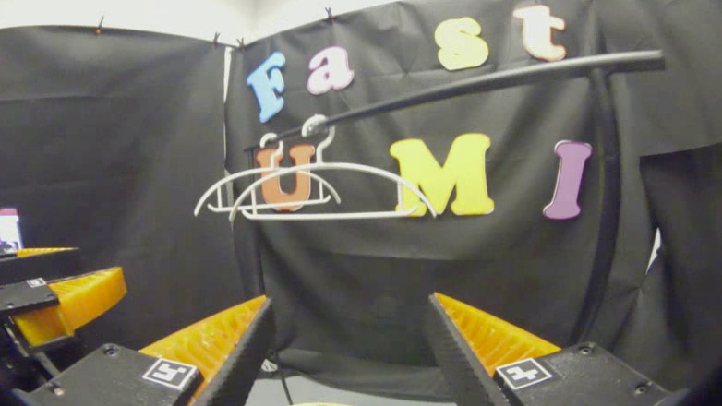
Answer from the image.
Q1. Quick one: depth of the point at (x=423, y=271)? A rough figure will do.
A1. 41 in

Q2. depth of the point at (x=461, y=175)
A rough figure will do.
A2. 38 in

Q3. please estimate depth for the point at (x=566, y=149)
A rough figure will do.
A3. 33 in

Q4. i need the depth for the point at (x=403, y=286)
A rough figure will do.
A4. 42 in

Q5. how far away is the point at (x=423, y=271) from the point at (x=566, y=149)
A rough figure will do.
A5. 28 in

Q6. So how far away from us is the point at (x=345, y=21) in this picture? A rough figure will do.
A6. 45 in

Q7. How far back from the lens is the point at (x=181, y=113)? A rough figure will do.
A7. 45 in

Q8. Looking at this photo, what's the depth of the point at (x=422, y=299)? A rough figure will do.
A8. 41 in

